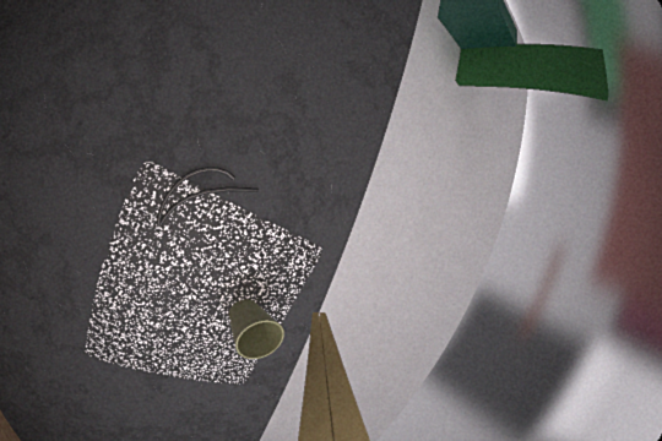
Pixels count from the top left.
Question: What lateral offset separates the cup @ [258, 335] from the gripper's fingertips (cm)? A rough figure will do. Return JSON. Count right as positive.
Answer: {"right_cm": -9}

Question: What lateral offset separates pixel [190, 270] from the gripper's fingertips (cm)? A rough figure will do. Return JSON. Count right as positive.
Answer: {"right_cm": -19}

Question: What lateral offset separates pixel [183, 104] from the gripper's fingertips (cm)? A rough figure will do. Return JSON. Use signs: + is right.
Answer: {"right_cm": -18}

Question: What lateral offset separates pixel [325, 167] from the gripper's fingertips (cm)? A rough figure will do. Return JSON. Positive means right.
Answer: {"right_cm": 3}

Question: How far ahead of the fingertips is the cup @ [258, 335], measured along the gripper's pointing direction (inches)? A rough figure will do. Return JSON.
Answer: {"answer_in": 9}

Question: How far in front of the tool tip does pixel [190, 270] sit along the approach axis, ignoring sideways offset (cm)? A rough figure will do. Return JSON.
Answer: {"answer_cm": 21}

